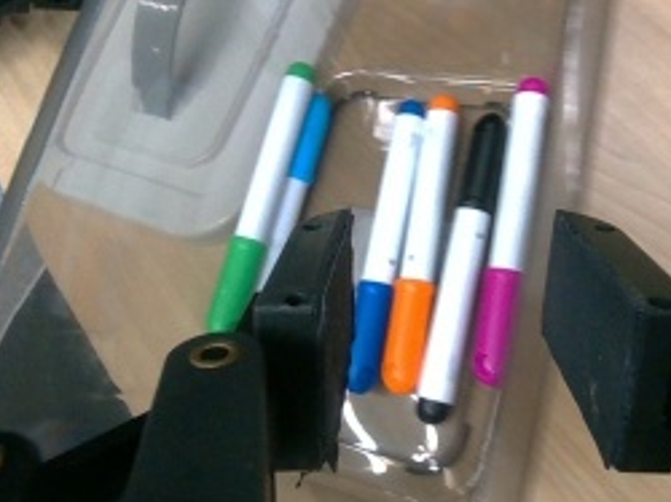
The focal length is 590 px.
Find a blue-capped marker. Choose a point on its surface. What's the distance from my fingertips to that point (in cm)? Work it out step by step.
Where the fingertips would meet: pixel (439, 266), depth ≈ 11.2 cm
Blue-capped marker: pixel (395, 186), depth ≈ 26.5 cm
Forward = object depth - fingertip depth = 26.5 - 11.2 = 15.3 cm
Right of the fingertips ≈ -0.8 cm
Down from the fingertips ≈ -2.7 cm
Straight-line distance = sqrt(forward^2 + right^2 + down^2) = sqrt(15.3^2 + (-0.8)^2 + (-2.7)^2) = 15.6 cm
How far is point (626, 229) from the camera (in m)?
0.250
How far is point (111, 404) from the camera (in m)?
0.297
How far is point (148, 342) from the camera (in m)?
0.300
